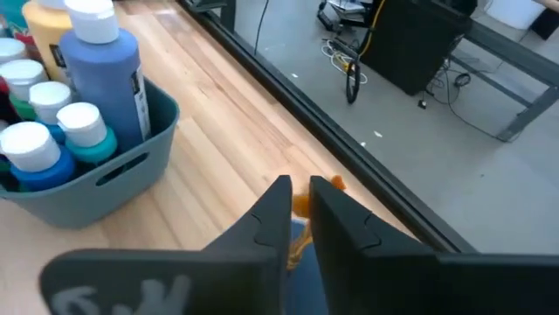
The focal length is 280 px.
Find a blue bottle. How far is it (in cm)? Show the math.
Location: (98, 45)
Edge pixels: (75, 83), (139, 58)
Apparent size = √((139 - 75)² + (83 - 58)²) = 69 px
Actual size ≈ 4.9 cm
Distance = focal length · actual size / apparent size = 280 · 4.9 / 69 = 19.9 cm
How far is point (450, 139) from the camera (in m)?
2.02
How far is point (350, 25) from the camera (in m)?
2.73
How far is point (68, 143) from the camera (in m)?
0.21
